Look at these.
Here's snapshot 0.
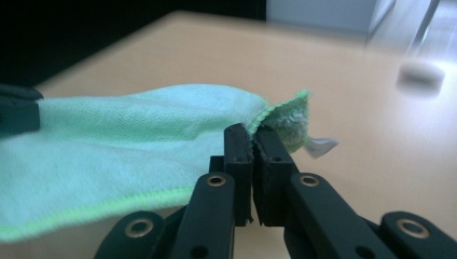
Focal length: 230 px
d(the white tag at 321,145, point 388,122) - 0.086 m.
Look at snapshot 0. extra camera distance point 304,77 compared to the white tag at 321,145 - 0.093 m.
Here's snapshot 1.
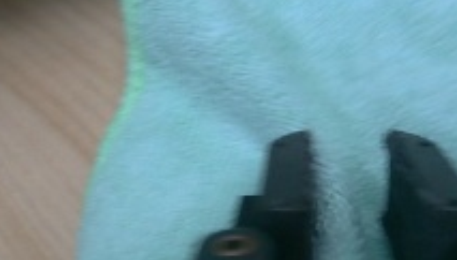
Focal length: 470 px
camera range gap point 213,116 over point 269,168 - 0.053 m.
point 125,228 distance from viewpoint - 0.121 m.
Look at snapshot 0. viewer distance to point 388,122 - 0.265 m.
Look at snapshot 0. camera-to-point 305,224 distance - 0.060 m.
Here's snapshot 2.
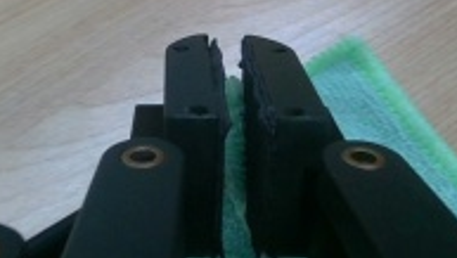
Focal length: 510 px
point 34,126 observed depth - 0.153 m.
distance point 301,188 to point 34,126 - 0.097 m.
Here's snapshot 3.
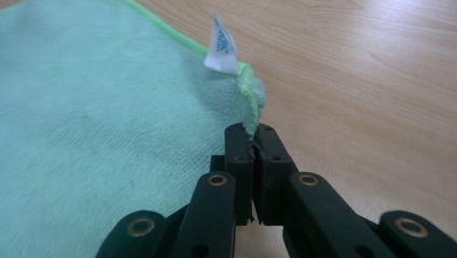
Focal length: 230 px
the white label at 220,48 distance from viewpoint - 0.146 m.
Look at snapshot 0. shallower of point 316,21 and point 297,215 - Point 297,215.
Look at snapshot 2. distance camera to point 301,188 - 0.089 m.
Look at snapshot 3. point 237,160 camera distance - 0.079 m.
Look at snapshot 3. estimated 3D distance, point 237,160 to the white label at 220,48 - 0.091 m.
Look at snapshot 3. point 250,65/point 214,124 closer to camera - Point 214,124.
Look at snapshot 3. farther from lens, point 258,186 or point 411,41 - Point 411,41.
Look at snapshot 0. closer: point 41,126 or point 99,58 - Point 41,126.
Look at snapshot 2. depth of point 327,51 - 0.175 m.
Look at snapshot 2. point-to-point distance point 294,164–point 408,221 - 0.024 m.
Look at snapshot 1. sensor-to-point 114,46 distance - 0.182 m.
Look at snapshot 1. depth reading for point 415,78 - 0.133 m.
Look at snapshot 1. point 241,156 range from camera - 0.127 m.
